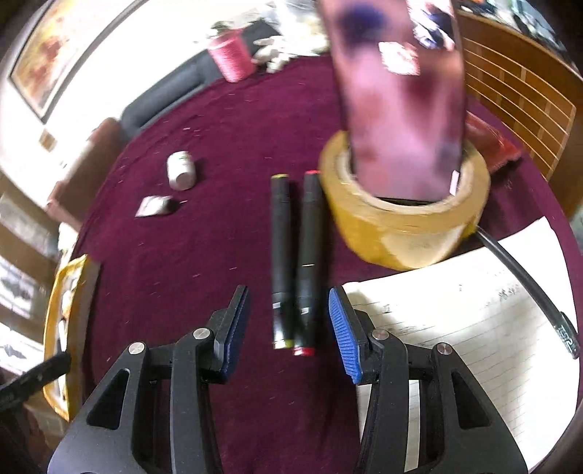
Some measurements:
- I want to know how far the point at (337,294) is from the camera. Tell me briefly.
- 10.7 centimeters or so.
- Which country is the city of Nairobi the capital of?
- Nairobi is the capital of Kenya.
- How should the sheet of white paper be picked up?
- Gently by an edge, without creasing it
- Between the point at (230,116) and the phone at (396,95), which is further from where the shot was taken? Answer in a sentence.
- It would be the point at (230,116).
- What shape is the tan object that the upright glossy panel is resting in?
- A thick round ring
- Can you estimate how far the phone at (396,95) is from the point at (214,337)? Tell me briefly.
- Roughly 13.5 centimeters in a straight line.
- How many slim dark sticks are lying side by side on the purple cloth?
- Two
